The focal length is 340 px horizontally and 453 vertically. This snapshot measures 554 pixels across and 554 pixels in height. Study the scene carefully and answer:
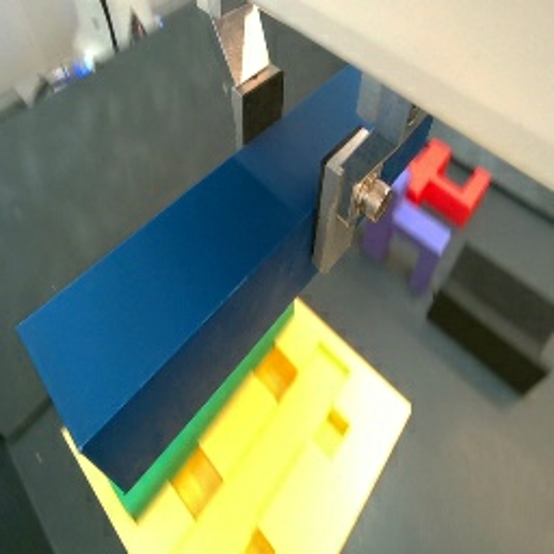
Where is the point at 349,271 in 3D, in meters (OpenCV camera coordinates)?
(0.106, -0.008, 0.455)

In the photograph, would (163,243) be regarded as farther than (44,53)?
No

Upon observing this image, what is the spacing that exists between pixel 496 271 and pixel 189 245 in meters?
0.43

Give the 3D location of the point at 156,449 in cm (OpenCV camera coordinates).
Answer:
(-3.7, 4.1, 10.8)

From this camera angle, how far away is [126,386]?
0.282 ft

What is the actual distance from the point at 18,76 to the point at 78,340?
37.65 inches

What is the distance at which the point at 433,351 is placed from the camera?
0.40 metres

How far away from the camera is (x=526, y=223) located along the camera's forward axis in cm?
48.8

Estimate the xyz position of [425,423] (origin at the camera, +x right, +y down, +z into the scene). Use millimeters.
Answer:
(167, 116, 362)

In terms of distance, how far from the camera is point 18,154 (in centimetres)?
35.5

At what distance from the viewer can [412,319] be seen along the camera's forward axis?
42.0 cm

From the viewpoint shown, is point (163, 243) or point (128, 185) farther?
point (128, 185)

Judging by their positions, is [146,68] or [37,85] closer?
[146,68]

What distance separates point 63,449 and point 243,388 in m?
0.20

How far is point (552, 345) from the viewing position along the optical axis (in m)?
0.40

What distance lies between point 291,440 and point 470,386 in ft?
0.72

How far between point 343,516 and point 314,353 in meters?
0.12

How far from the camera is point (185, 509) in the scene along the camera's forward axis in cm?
28.0

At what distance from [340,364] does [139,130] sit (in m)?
0.32

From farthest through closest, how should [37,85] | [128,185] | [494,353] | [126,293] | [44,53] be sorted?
[44,53] > [37,85] > [128,185] > [494,353] > [126,293]

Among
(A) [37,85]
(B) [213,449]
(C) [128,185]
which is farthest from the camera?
(A) [37,85]

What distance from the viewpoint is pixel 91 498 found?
0.33 m

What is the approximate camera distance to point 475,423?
14.23 inches
